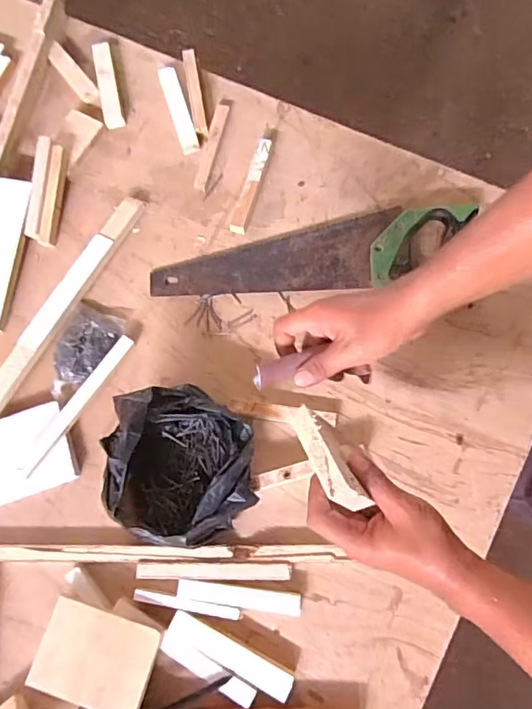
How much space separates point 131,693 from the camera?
1.814 feet

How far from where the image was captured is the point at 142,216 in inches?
29.16

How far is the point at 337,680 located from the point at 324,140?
27.07 inches

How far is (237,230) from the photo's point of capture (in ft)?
2.356

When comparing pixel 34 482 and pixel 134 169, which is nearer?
pixel 34 482

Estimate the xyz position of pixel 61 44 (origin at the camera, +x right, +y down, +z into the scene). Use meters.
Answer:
(-0.313, -0.474, 0.803)

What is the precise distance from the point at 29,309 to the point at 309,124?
1.546 ft

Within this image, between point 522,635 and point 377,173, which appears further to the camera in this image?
point 377,173

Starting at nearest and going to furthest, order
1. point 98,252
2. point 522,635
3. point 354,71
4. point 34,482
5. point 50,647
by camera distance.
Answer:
1. point 522,635
2. point 50,647
3. point 34,482
4. point 98,252
5. point 354,71

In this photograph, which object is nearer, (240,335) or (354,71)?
(240,335)

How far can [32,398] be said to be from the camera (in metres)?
0.685

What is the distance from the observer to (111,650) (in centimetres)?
57.6

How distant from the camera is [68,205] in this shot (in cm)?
73.9

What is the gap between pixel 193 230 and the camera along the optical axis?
73.3 cm

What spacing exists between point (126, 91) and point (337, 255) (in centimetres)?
40.3

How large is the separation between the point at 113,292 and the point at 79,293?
0.046 metres

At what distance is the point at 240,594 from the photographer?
59.9 cm

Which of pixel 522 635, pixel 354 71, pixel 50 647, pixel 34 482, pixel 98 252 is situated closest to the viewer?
pixel 522 635

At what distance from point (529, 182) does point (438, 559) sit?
1.002 feet

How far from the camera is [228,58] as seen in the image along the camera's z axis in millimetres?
1612

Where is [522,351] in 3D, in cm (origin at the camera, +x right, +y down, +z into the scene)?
(32.0, -0.4, 65.5)

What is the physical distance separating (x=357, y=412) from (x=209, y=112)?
0.473m

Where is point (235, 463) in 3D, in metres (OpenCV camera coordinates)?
(-0.034, 0.124, 0.598)
